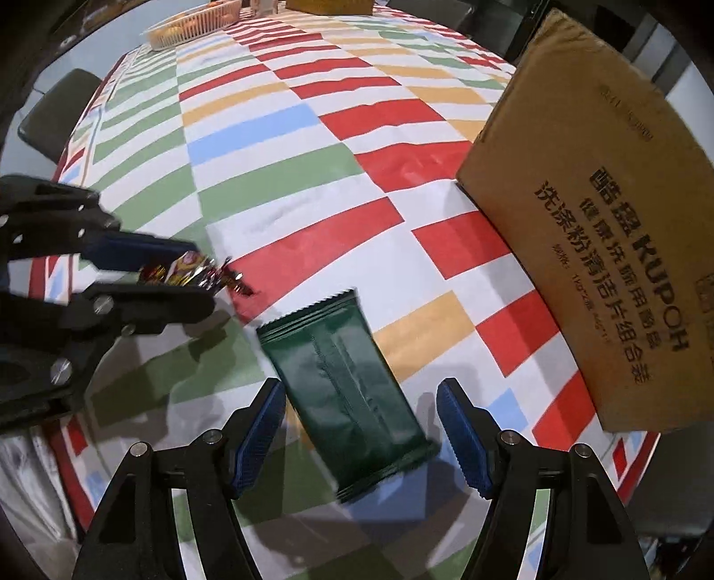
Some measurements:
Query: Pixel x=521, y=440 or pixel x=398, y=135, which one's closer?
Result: pixel x=521, y=440
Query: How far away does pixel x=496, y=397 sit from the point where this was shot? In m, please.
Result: 0.136
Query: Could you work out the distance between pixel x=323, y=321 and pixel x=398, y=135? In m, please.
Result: 0.165
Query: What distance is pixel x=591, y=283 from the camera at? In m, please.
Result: 0.115
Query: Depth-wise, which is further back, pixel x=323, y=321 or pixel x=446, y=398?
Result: pixel x=323, y=321
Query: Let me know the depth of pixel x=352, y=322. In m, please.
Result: 0.132
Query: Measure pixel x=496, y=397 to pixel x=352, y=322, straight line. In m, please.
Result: 0.092
